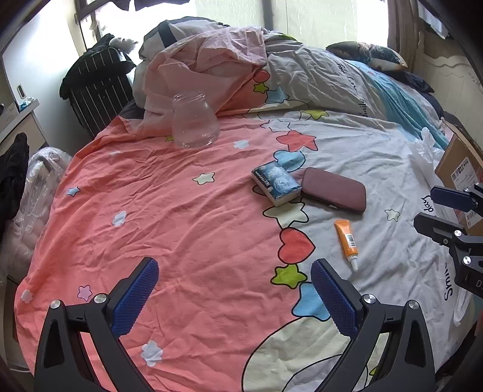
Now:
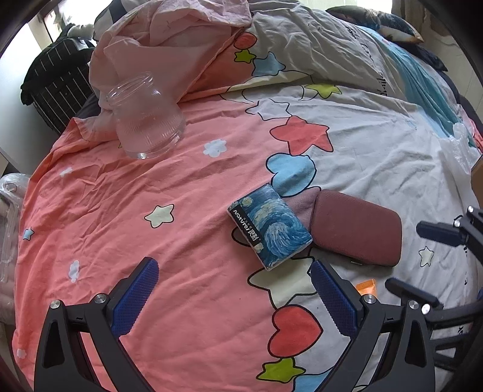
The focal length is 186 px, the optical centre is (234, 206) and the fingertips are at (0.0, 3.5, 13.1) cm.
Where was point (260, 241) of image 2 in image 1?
[271, 185]
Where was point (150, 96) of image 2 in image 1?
[201, 107]
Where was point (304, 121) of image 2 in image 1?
[299, 133]
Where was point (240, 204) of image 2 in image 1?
[259, 168]
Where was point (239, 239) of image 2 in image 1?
[257, 191]
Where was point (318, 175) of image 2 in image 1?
[306, 162]
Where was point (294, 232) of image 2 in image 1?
[291, 183]
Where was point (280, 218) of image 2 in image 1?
[282, 175]
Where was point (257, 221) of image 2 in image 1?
[268, 176]
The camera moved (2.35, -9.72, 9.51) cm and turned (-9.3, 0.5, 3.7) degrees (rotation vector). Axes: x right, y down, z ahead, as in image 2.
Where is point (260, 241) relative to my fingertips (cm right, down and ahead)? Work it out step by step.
Match in image 1: (271, 185)
Lens distortion: small
Corrected for the turn = (271, 185) rotated by (9.3, -0.5, -3.7) degrees = (268, 151)
Shift in y = 151 - 241 = -90 px
Pixels from centre = 151 - 206 = -55 px
Depth = (focal length · move down - pixels from centre · move ahead) / shift = (186 · (-9.72) - (-55) · 9.51) / (-90) = (-1807.92 - (-523.05)) / (-90) = -1284.87 / (-90) = 14.3 cm
Right of the camera = (x - centre x) · depth / focal length = (260 - 234) · 14.3 / 186 = 2.0 cm
Down from the camera = (y - centre y) · depth / focal length = (241 - 206) · 14.3 / 186 = 2.7 cm
From the fingertips = (right, down, depth) - fingertips = (2.0, 2.7, 14.3) - (0.0, 3.5, 13.1) = (2.0, -0.8, 1.2) cm
Between the fingers? maybe
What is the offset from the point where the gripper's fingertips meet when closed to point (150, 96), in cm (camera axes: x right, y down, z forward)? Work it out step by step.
Match in image 1: (201, 107)
Lens distortion: too large to triangulate
Estimated depth ≈ 18.0 cm
Right of the camera ≈ -10.1 cm
Down from the camera ≈ -13.3 cm
From the fingertips = (right, down, depth) - fingertips = (-10.1, -13.3, 18.0) - (0.0, 3.5, 13.1) = (-10.1, -16.8, 4.9) cm
Between the fingers? no
